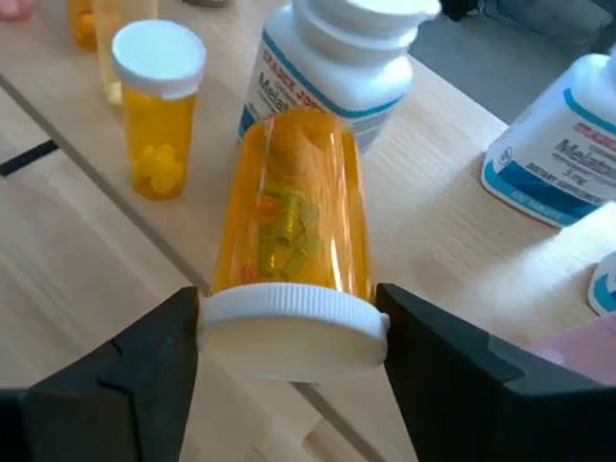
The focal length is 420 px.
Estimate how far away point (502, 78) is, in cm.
207.8
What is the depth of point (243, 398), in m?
0.274
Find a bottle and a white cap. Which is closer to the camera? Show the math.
Bottle: at (570, 158), depth ≈ 16.0 cm
White cap: at (159, 51), depth ≈ 11.7 cm
Depths: 11.7 < 16.0
Closer to the camera: white cap
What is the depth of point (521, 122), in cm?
17.5
